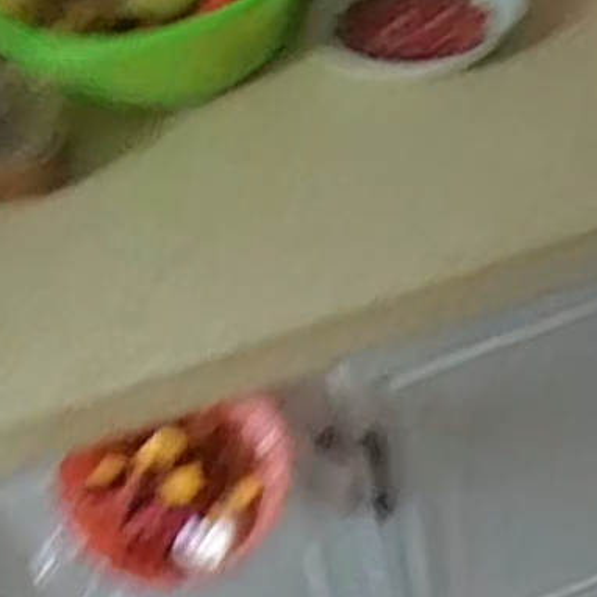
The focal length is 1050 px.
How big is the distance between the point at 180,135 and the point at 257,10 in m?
0.130

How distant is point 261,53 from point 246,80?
2.9 centimetres

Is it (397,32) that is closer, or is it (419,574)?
(397,32)

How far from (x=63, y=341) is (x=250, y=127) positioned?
0.254 meters

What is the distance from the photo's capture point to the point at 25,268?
0.919 m

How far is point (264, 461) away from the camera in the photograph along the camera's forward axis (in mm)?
829

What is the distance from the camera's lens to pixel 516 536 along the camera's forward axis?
126.9cm

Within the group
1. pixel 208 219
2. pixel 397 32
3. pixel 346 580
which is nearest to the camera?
pixel 208 219

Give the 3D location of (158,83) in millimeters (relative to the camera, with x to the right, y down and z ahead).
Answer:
(-127, -196, 945)

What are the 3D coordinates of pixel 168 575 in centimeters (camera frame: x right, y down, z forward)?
(-10.1, 21.4, 80.9)

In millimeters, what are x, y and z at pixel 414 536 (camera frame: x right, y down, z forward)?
(133, 273, 1209)

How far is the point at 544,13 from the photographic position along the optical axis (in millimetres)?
1074

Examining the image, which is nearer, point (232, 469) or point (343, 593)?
point (232, 469)

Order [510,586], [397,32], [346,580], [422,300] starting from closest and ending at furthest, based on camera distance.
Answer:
[422,300]
[397,32]
[346,580]
[510,586]

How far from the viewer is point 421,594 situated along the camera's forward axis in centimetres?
127.6

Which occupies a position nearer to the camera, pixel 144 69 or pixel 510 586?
pixel 144 69

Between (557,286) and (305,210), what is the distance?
220 mm

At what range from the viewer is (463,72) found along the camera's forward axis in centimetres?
94.8

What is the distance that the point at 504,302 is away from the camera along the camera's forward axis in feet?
2.858

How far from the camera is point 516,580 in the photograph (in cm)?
131.5

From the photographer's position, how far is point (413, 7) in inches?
41.31

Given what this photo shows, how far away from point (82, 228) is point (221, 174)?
0.132m

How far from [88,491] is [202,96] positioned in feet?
1.203
